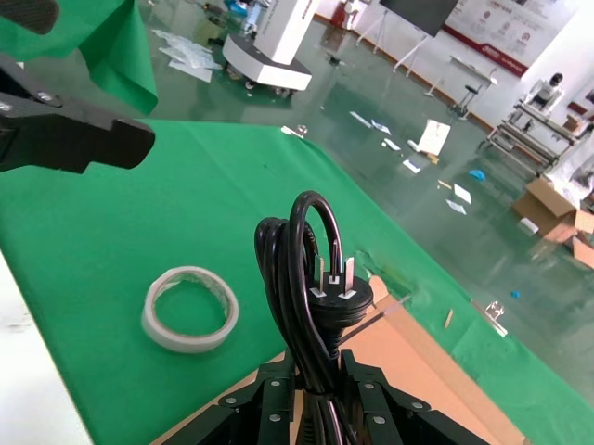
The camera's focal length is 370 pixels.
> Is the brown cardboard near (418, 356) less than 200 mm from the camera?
no
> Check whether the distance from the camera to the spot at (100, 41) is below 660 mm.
no
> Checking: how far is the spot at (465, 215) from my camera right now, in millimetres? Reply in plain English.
The image puts the spot at (465, 215) at a depth of 3296 mm.
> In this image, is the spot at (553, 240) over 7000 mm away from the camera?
no
